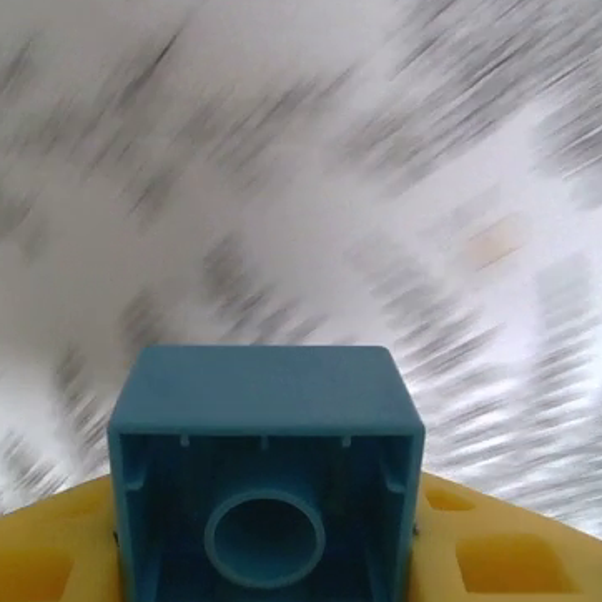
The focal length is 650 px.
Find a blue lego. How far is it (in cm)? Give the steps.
Pixel: (266, 459)
Endpoints: (117, 506), (414, 506)
Size in the image = 414 - 117 = 297 px
Real size ≈ 3.1 cm
Depth = focal length × real size / size in the image = 650 × 3.1 / 297 = 6.8 cm
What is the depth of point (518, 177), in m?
0.13
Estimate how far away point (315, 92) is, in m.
0.12
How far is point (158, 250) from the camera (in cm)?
12.6
